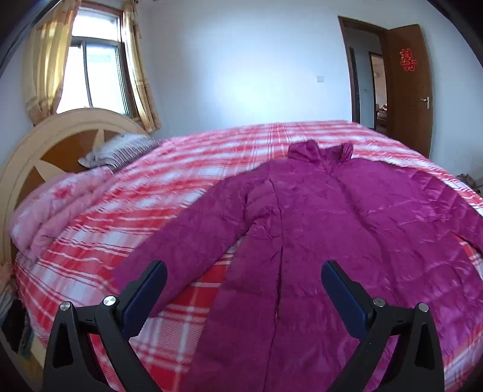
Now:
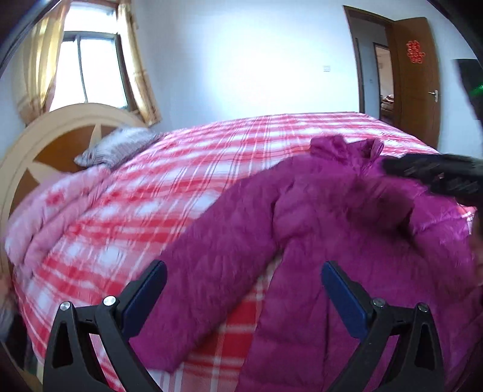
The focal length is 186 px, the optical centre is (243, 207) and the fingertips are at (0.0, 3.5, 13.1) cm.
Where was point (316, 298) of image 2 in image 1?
[271, 259]
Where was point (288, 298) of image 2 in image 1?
[250, 262]
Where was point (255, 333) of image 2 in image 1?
[221, 288]
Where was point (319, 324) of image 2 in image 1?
[273, 280]
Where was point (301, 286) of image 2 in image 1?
[261, 252]
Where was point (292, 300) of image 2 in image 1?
[253, 263]
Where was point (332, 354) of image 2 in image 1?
[282, 305]
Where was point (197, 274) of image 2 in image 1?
[182, 247]
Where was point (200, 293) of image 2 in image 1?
[182, 259]
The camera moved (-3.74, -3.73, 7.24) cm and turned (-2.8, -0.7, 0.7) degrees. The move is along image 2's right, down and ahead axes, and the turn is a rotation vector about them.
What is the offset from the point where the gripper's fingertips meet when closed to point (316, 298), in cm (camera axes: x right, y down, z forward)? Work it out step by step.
In image 1: (271, 259)
Lens distortion: too large to triangulate
Depth by eye ≈ 17.0 cm
Right of the camera ≈ 7.7 cm
Down from the camera ≈ 9.6 cm
Offset = (right, down, depth) - fingertips = (7.7, 9.6, 17.0) - (0.0, 3.5, 13.1) = (7.7, 6.1, 3.9) cm
If I closed now, would that point be between the fingertips? no
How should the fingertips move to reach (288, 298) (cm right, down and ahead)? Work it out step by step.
In image 1: (250, 262)
Lens distortion: too large to triangulate
Depth by eye ≈ 17.9 cm
Right of the camera ≈ 4.8 cm
Down from the camera ≈ 9.8 cm
Offset = (right, down, depth) - fingertips = (4.8, 9.8, 17.9) - (0.0, 3.5, 13.1) = (4.8, 6.3, 4.8) cm
If I closed now, would that point be between the fingertips? no
